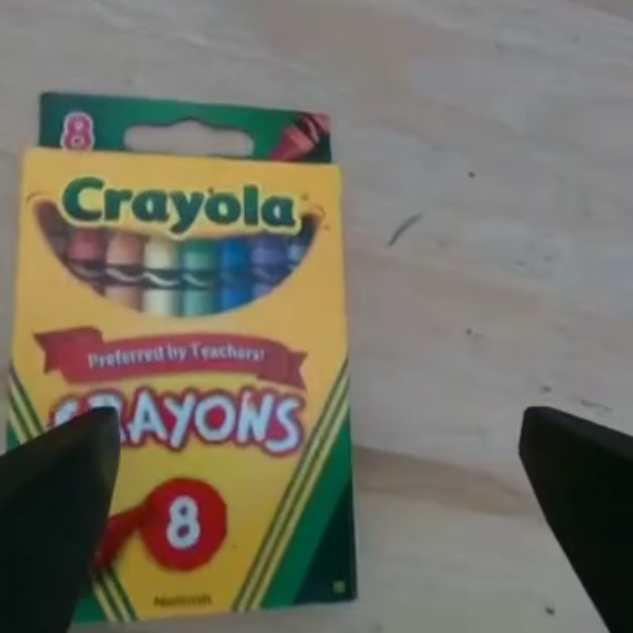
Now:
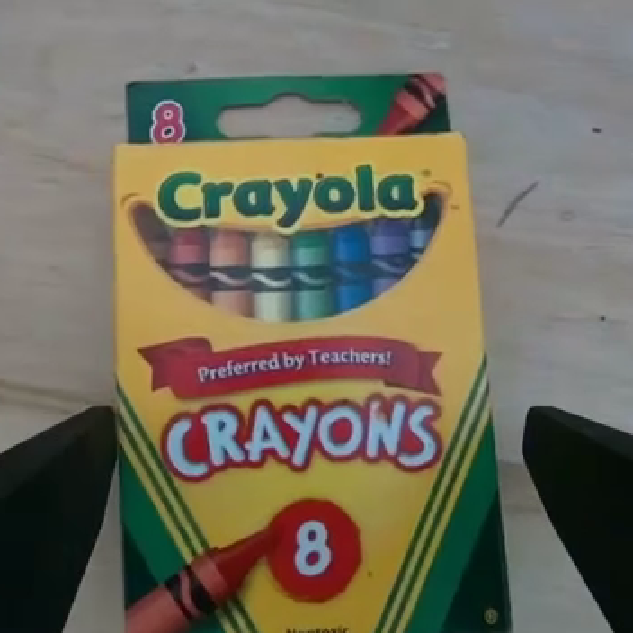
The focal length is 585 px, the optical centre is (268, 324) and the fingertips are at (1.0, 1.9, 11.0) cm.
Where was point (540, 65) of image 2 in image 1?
[426, 115]
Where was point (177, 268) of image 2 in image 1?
[74, 263]
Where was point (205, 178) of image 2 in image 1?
[107, 185]
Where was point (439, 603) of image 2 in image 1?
[294, 574]
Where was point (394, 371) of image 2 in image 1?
[266, 367]
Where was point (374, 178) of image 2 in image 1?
[259, 198]
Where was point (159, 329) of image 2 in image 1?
[54, 317]
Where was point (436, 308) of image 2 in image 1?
[305, 314]
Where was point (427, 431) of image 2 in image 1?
[292, 421]
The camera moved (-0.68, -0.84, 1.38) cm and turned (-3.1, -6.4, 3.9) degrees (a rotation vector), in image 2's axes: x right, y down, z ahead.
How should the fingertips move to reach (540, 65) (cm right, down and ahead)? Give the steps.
Match in image 1: (426, 115)
Lens distortion: small
Corrected for the turn = (426, 115) rotated by (3.1, 6.4, -3.9) degrees = (486, 57)
Disparity in x = 486 − 540 = -54 px
Pixels from centre = 486 − 268 = 218 px
Depth = (focal length × move right − pixels from centre × move ahead) ÷ disparity = (585 × (-0.68) − 218 × 1.38) ÷ (-54) = (-397.8 − 300.84) ÷ (-54) = -698.64 ÷ (-54) = 12.9 cm
Right of the camera = (x − centre x) × depth ÷ focal length = (540 − 268) × 12.9 ÷ 585 = 6.0 cm
Down from the camera = (y − centre y) × depth ÷ focal length = (65 − 324) × 12.9 ÷ 585 = -5.7 cm
From the fingertips = (right, down, depth) − fingertips = (6.0, -5.7, 12.9) − (1.0, 1.9, 11.0) = (5.0, -7.6, 1.9) cm
Between the fingers? no
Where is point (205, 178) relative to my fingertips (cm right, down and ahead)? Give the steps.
Match in image 1: (107, 185)
Lens distortion: too large to triangulate
Estimated depth ≈ 11.4 cm
Right of the camera = (x − centre x) × depth ÷ focal length = (205 − 268) × 11.4 ÷ 585 = -1.2 cm
Down from the camera = (y − centre y) × depth ÷ focal length = (178 − 324) × 11.4 ÷ 585 = -2.8 cm
From the fingertips = (right, down, depth) − fingertips = (-1.2, -2.8, 11.4) − (1.0, 1.9, 11.0) = (-2.2, -4.7, 0.4) cm
Between the fingers? no
